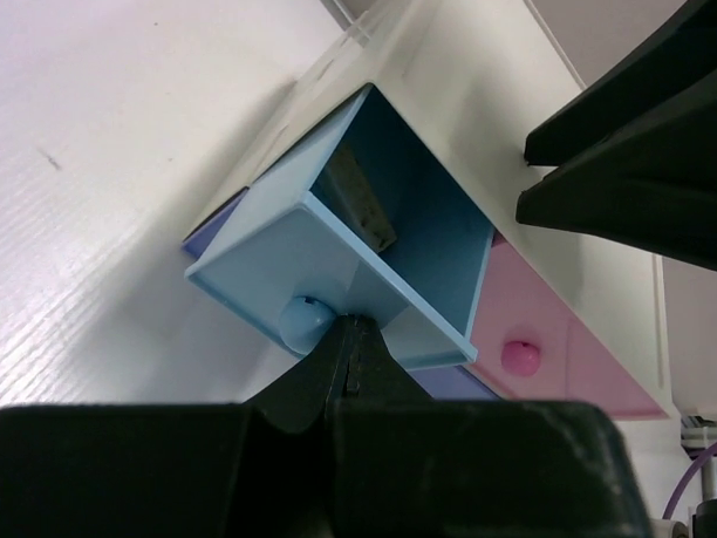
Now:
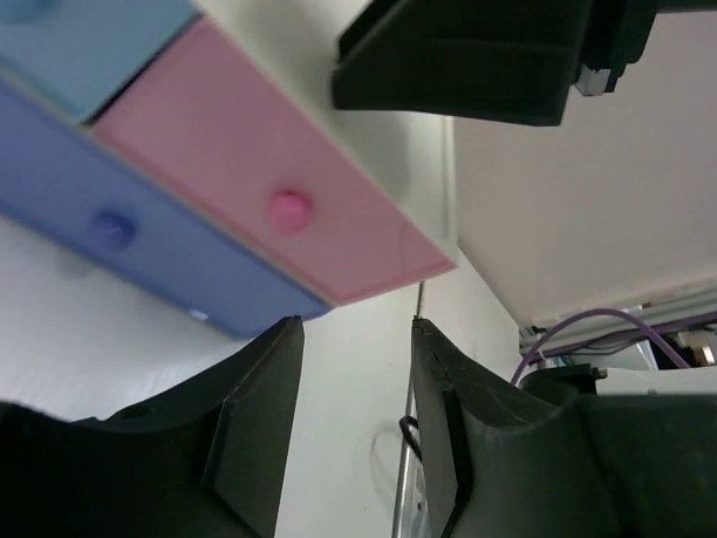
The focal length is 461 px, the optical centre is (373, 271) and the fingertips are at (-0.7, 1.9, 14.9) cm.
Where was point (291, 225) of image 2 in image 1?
[525, 370]
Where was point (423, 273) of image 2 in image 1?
[634, 416]
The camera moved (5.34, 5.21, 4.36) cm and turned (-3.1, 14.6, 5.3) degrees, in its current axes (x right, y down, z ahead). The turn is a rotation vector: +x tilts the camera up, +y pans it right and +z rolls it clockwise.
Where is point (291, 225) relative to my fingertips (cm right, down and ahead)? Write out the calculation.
Match in image 1: (525, 370)
Lens distortion: small
Corrected for the turn = (525, 370) rotated by (3.1, -14.6, -5.3) degrees = (408, 332)
Disparity in x = 408 − 291 = 117 px
Pixels from centre = 408 − 373 = 35 px
Depth = (focal length × move right − pixels from centre × move ahead) ÷ disparity = (461 × 5.34 − 35 × 4.36) ÷ 117 = (2461.74 − 152.6) ÷ 117 = 2309.14 ÷ 117 = 19.7 cm
Right of the camera = (x − centre x) × depth ÷ focal length = (291 − 373) × 19.7 ÷ 461 = -3.5 cm
Down from the camera = (y − centre y) × depth ÷ focal length = (225 − 271) × 19.7 ÷ 461 = -2.0 cm
From the fingertips = (right, down, depth) − fingertips = (-3.5, -2.0, 19.7) − (-0.7, 1.9, 14.9) = (-2.8, -3.9, 4.8) cm
Would closing now pinch that exact spot? no
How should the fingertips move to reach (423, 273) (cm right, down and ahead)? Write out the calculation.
Match in image 1: (634, 416)
Lens distortion: small
Corrected for the turn = (634, 416) rotated by (3.1, -14.6, -5.3) degrees = (503, 359)
Disparity in y = 359 − 273 = 86 px
Pixels from centre = 359 − 271 = 88 px
Depth = (focal length × move down − pixels from centre × move ahead) ÷ disparity = (461 × 5.21 − 88 × 4.36) ÷ 86 = (2401.81 − 383.68) ÷ 86 = 2018.13 ÷ 86 = 23.5 cm
Right of the camera = (x − centre x) × depth ÷ focal length = (423 − 373) × 23.5 ÷ 461 = 2.5 cm
Down from the camera = (y − centre y) × depth ÷ focal length = (273 − 271) × 23.5 ÷ 461 = 0.1 cm
From the fingertips = (right, down, depth) − fingertips = (2.5, 0.1, 23.5) − (-0.7, 1.9, 14.9) = (3.2, -1.8, 8.6) cm
Would closing now pinch that exact spot? no
